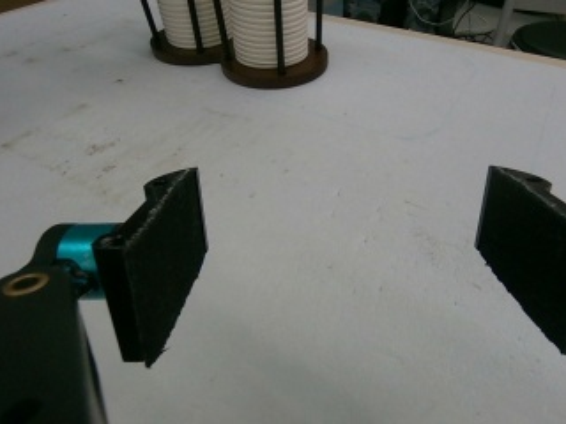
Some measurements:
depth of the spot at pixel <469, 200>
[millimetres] 236 millimetres
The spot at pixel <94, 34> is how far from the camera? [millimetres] 481 millimetres
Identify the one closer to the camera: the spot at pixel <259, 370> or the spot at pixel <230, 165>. The spot at pixel <259, 370>
